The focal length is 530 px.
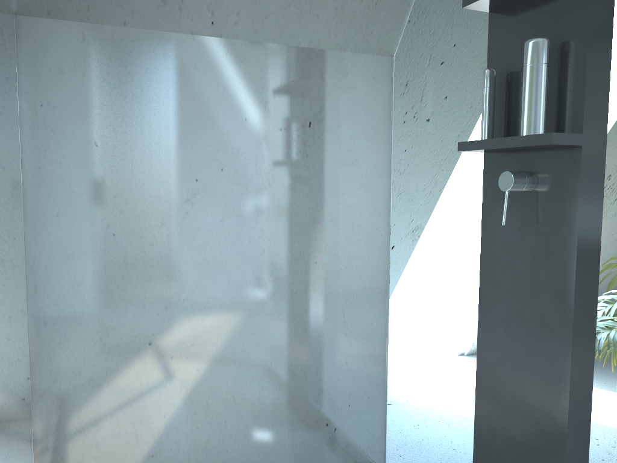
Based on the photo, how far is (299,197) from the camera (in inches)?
60.0

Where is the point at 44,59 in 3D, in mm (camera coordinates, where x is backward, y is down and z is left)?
(-1248, -402, 615)

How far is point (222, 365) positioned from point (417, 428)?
0.59m

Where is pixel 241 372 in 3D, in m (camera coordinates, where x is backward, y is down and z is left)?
(-1.50, 0.40, 0.19)

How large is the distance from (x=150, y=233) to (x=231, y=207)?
222 mm

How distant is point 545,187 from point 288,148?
0.72 meters

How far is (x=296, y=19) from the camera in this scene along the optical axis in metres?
1.43

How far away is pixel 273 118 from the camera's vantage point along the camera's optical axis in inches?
58.1

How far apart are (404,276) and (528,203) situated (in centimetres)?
58

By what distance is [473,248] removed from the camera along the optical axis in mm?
1295

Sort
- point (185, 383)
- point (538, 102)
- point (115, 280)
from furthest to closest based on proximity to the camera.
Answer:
1. point (185, 383)
2. point (115, 280)
3. point (538, 102)

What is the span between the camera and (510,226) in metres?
1.10

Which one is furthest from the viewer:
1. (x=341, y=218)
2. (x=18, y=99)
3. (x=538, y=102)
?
(x=341, y=218)

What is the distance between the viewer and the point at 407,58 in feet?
5.03

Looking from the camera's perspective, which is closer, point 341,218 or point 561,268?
point 561,268

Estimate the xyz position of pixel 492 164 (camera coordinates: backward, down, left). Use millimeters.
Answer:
(-1139, -142, -392)

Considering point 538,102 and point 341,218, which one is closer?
point 538,102

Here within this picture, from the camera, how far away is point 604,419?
979 mm

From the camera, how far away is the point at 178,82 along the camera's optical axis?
137 cm

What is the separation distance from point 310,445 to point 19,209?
3.40ft

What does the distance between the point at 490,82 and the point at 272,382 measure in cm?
99

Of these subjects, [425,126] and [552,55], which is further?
[425,126]

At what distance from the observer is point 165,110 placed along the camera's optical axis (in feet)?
4.47
